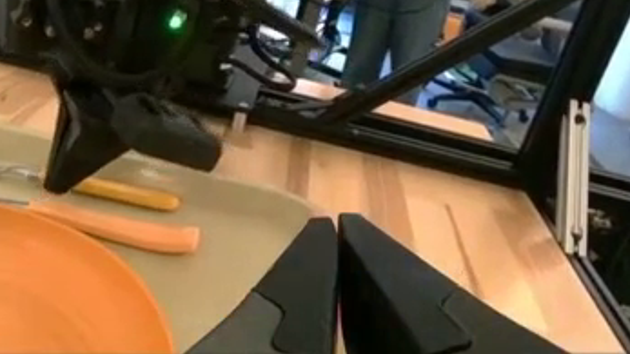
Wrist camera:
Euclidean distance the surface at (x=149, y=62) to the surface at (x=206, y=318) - 14.8 centimetres
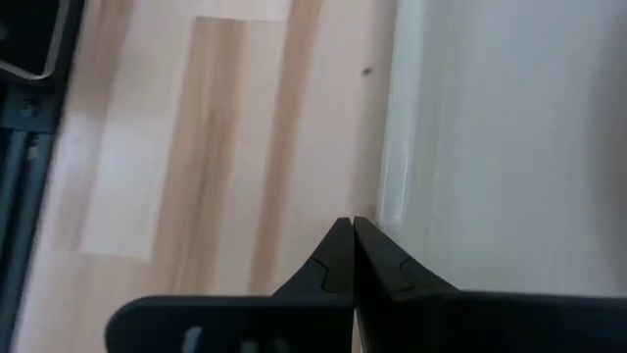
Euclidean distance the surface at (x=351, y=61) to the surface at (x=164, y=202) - 9.1 centimetres
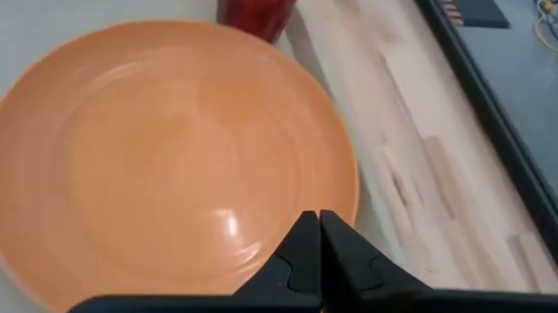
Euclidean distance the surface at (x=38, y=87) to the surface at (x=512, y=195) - 42.7 centimetres
